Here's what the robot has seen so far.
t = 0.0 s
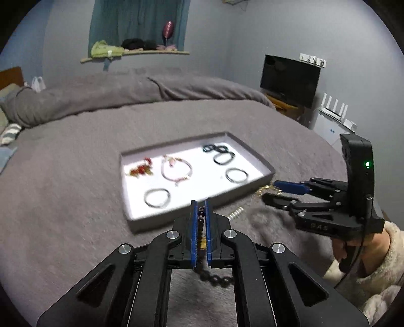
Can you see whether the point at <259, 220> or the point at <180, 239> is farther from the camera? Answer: the point at <259, 220>
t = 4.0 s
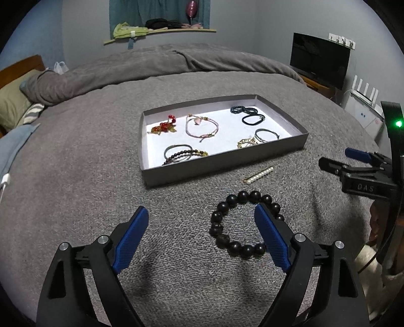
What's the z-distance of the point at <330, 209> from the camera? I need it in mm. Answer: approx. 172 mm
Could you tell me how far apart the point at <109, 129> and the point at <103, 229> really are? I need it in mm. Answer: approx. 261 mm
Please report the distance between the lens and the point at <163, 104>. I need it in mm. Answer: approx. 398 mm
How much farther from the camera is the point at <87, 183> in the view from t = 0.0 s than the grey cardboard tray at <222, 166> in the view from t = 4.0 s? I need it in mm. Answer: 52 mm
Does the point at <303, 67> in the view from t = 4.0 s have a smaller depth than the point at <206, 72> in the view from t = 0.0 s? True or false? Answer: true
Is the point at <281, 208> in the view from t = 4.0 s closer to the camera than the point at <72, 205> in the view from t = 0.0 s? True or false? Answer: true
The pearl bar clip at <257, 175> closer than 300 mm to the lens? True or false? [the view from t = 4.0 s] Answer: true
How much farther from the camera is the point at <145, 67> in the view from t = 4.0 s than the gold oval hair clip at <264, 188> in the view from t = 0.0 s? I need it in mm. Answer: 399 mm
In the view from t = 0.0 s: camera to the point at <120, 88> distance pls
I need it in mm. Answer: approx. 648 mm
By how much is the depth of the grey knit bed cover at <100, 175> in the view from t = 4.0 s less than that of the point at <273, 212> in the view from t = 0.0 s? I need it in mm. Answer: 34 mm
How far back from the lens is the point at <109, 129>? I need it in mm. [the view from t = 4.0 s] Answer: approx. 321 mm
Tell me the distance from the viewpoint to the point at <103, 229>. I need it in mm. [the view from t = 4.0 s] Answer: approx. 148 mm
